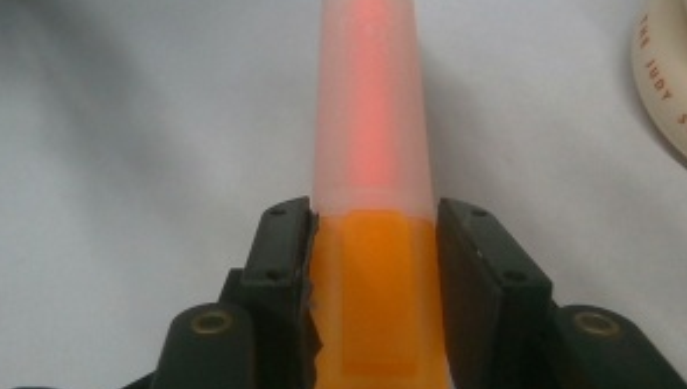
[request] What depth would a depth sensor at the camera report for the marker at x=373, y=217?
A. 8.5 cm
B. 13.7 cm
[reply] A
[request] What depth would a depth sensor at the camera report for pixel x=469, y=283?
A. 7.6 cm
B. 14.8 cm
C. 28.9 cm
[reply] A
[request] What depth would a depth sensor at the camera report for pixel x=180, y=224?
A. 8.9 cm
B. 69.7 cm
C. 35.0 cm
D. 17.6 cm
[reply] D
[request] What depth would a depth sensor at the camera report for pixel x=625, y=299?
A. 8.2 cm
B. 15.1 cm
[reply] B
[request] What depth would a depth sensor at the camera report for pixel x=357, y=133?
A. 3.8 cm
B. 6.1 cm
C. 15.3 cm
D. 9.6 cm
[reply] D
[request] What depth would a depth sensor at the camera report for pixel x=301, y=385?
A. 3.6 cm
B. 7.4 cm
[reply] B
